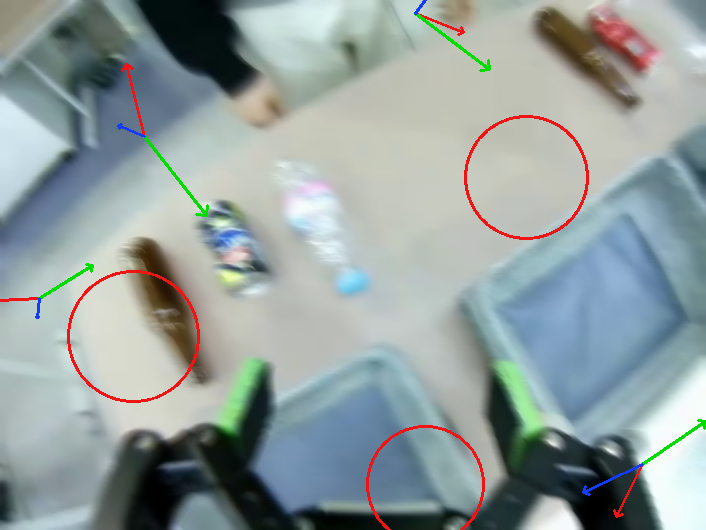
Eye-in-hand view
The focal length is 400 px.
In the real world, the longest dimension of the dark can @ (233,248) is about 4.7 inches.
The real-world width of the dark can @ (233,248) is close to 2.0 inches.
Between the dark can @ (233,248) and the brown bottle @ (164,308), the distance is 4.5 inches.
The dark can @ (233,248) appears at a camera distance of 17.0 inches.
